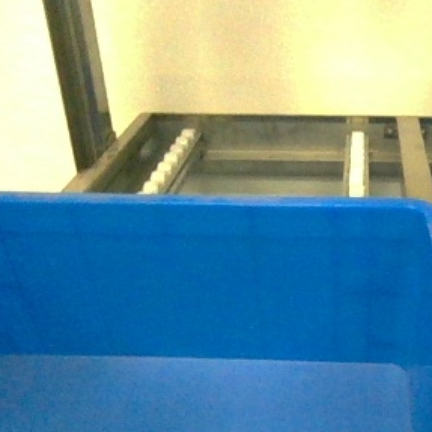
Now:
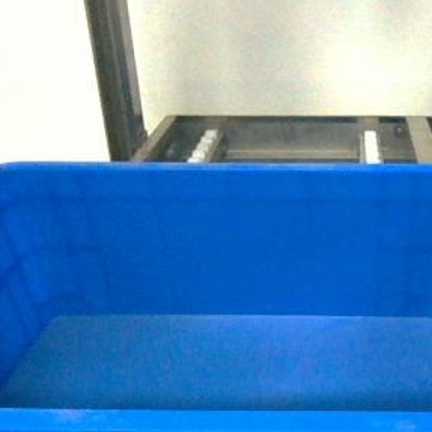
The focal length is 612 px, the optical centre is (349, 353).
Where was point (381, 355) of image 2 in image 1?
[336, 412]
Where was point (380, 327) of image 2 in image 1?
[338, 375]
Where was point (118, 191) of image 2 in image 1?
[37, 226]
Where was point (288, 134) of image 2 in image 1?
[270, 135]
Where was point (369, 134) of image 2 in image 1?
[357, 136]
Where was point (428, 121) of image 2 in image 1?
[420, 122]
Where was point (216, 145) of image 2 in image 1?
[192, 146]
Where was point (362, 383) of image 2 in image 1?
out of view
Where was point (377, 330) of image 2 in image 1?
[334, 379]
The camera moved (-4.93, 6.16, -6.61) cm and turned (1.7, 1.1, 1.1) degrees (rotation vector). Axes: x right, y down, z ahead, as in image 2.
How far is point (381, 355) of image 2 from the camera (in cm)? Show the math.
In image 1: (336, 412)
Lens distortion: small
Without the rotation = (336, 412) rotated by (-1.7, -1.1, -1.1) degrees = (325, 431)
Parallax in y = 431 - 355 = 76 px
Pixels from centre = 431 - 353 = 78 px
Depth = (focal length * move down - pixels from centre * move ahead) / parallax = (612 * 6.16 - 78 * (-6.61)) / 76 = (3769.92 - (-515.58)) / 76 = 4285.5 / 76 = 56.4 cm
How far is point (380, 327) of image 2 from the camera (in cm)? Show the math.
In image 1: (338, 375)
Lens distortion: small
Without the rotation = (338, 375) rotated by (-1.7, -1.1, -1.1) degrees = (327, 394)
Parallax in y = 394 - 327 = 67 px
Pixels from centre = 394 - 353 = 41 px
Depth = (focal length * move down - pixels from centre * move ahead) / parallax = (612 * 6.16 - 41 * (-6.61)) / 67 = (3769.92 - (-271.01)) / 67 = 4040.93 / 67 = 60.3 cm
